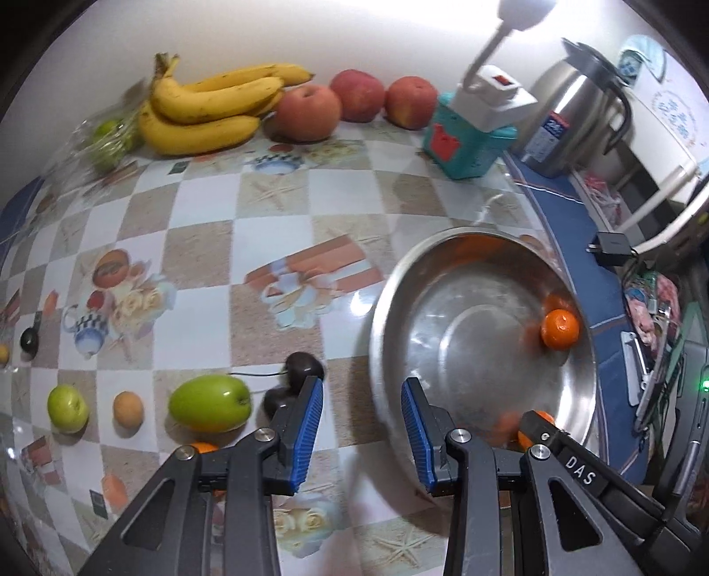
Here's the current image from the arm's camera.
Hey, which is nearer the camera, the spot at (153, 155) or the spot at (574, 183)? The spot at (153, 155) is closest.
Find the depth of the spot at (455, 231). That's 0.203 m.
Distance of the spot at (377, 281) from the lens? I'd estimate 0.211 m.
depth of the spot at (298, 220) 0.216 m.
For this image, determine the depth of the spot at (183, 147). Looks like 0.210 m.
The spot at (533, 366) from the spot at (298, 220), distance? Roughly 0.248 m in a straight line.
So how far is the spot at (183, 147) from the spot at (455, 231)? Best guess: 0.293 m.
